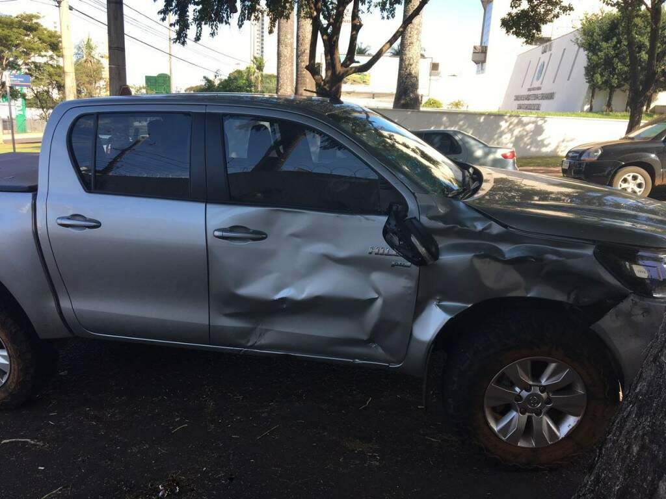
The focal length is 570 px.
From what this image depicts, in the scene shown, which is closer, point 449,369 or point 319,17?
point 449,369

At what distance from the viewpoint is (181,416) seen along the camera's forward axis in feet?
11.2

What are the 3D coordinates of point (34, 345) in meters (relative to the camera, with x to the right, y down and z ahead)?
(-1.78, 0.57, 3.39)

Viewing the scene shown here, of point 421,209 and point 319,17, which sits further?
point 319,17

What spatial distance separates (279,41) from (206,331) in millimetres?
16470

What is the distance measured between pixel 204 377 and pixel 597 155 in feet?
31.0

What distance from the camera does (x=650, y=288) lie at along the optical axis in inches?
102

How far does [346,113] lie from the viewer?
3492mm

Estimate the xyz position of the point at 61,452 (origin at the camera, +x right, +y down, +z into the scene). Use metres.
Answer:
(-1.46, 1.10, 3.07)

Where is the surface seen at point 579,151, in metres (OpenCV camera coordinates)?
(5.02, -2.01, 11.61)

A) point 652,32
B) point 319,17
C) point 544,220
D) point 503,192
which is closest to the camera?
point 544,220

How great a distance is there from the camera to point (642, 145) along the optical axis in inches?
417

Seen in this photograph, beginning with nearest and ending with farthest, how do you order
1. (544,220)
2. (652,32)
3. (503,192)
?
(544,220), (503,192), (652,32)

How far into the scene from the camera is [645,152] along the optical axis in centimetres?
1052

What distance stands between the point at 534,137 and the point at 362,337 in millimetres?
20563

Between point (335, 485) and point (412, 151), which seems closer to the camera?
point (335, 485)

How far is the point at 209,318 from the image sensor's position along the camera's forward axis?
3.13 meters

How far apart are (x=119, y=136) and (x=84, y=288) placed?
900 mm

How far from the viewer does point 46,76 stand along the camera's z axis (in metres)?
41.7

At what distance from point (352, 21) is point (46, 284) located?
880 cm

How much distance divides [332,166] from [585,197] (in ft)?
4.85

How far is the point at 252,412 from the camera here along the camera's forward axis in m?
3.45

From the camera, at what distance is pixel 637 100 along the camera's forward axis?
1526cm
